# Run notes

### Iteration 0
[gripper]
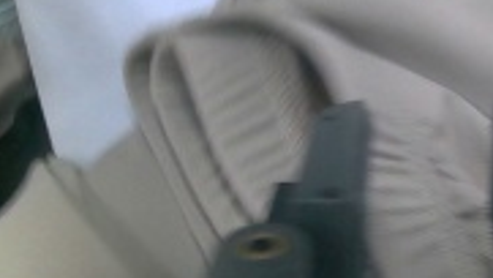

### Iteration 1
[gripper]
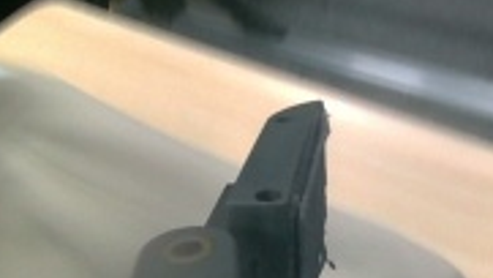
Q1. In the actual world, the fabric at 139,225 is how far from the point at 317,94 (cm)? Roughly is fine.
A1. ~15 centimeters

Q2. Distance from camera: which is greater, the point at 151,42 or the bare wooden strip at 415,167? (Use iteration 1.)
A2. the point at 151,42

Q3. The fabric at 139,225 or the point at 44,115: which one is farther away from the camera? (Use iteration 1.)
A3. the point at 44,115

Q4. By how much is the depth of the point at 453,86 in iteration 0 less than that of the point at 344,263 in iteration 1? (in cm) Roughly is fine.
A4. 14 centimeters

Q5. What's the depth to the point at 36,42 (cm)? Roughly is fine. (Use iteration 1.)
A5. ~55 centimeters

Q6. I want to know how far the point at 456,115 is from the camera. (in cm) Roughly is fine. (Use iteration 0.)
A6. ~15 centimeters

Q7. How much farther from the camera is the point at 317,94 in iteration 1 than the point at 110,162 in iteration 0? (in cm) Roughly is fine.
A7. 23 centimeters

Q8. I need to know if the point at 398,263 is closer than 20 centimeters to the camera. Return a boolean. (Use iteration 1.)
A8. false

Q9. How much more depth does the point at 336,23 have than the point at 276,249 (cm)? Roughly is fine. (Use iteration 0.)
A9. ~11 centimeters

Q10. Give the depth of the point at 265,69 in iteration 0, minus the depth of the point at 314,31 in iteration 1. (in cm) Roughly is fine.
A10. -129 centimeters

